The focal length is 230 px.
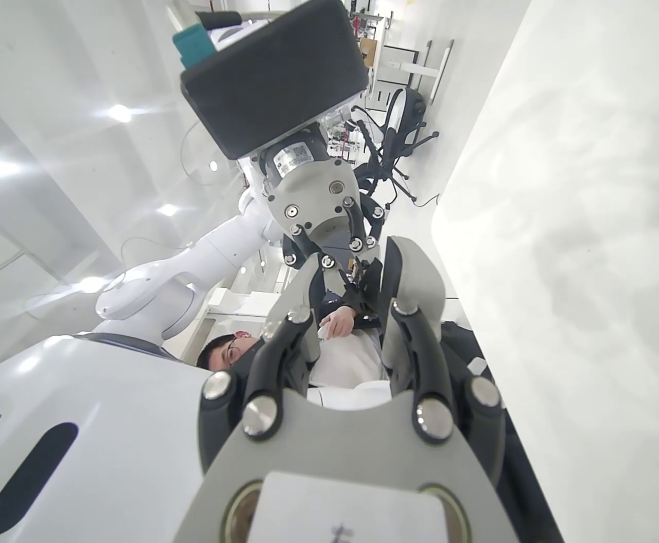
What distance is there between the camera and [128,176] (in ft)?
11.88

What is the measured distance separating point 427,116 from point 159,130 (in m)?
4.46

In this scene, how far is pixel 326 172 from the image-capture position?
185 mm

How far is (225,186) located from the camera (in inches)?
221.87

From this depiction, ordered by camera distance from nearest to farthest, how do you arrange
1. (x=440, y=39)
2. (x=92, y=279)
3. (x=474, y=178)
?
(x=474, y=178) < (x=440, y=39) < (x=92, y=279)

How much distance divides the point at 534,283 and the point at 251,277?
605.2 cm

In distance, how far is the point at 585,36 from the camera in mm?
230

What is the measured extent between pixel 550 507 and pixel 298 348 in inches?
12.31

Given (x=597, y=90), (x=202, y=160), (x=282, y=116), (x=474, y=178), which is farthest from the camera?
(x=202, y=160)

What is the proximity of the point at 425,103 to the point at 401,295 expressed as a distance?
2967mm

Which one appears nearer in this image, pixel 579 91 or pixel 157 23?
pixel 579 91

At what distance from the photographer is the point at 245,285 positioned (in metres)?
5.57

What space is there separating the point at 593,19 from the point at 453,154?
187.9 centimetres

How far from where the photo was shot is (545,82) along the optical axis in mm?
273

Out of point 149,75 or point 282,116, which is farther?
point 149,75

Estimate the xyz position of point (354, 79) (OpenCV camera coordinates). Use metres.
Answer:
(0.002, -0.070, 0.092)

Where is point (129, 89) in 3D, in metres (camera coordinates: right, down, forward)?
(-3.341, -2.499, 3.478)

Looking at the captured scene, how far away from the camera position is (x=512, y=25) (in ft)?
4.47

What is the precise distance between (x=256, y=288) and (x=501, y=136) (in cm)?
601.9

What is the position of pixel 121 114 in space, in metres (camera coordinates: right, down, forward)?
(-3.400, -2.079, 3.421)

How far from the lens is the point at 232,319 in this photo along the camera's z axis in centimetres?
464.2

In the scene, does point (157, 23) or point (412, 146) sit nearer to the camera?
point (412, 146)

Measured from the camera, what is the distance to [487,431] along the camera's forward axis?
0.207 feet
